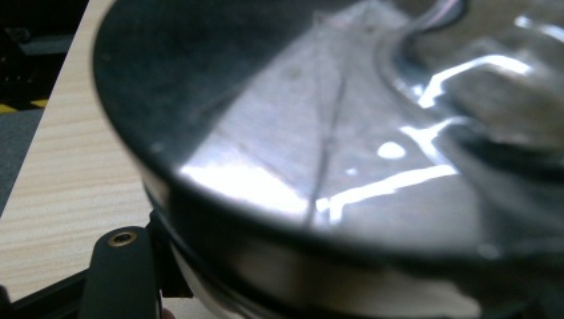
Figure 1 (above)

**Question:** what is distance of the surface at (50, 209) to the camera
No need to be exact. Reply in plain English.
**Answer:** The camera depth at the surface at (50, 209) is 5 inches.

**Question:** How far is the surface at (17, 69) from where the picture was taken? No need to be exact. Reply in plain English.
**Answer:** The surface at (17, 69) has a depth from the camera of 43 inches.

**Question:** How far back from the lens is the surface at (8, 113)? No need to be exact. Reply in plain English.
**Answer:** Looking through the camera, the surface at (8, 113) is about 39 inches away.

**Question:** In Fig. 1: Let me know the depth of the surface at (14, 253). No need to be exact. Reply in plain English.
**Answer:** The surface at (14, 253) has a depth from the camera of 5 inches.

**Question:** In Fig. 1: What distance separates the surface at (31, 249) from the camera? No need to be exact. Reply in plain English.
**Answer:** The z-distance from the camera to the surface at (31, 249) is 5 inches.

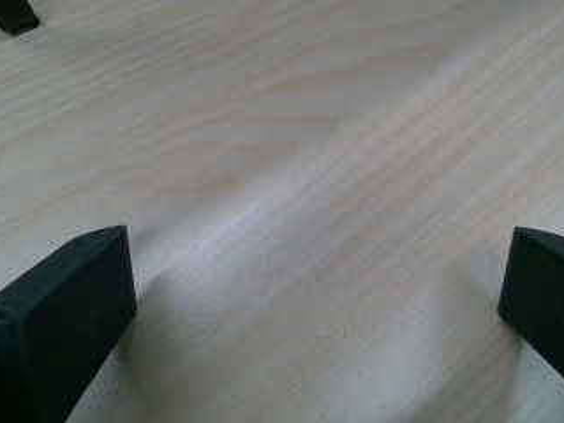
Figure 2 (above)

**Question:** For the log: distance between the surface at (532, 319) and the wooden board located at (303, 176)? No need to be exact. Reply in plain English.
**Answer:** From the surface at (532, 319) to the wooden board located at (303, 176) it is 3 inches.

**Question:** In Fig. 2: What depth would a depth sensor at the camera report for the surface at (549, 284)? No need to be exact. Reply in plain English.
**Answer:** The camera is separated from the surface at (549, 284) by 3 inches.

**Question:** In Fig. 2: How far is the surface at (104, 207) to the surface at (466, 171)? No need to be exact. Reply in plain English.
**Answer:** The direct distance between the surface at (104, 207) and the surface at (466, 171) works out to 6 inches.

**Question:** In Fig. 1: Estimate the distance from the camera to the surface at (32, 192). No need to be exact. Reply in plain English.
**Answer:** Relative to the camera, the surface at (32, 192) sits at a depth of 5 inches.

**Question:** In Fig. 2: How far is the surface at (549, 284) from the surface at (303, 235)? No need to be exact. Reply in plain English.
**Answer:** The distance from the surface at (549, 284) to the surface at (303, 235) is 3 inches.

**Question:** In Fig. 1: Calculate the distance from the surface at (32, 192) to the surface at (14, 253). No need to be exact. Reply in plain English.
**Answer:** The surface at (32, 192) and the surface at (14, 253) are 1 inch apart.

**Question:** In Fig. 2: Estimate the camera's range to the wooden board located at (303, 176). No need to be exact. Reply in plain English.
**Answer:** Seen from the camera, the wooden board located at (303, 176) lies at a depth of 6 inches.

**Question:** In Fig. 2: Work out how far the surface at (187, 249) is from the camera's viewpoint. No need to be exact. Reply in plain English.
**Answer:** The distance between the lens and the surface at (187, 249) is 5 inches.

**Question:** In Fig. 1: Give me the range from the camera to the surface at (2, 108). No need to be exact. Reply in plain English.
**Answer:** The camera's distance to the surface at (2, 108) comes out to 40 inches.

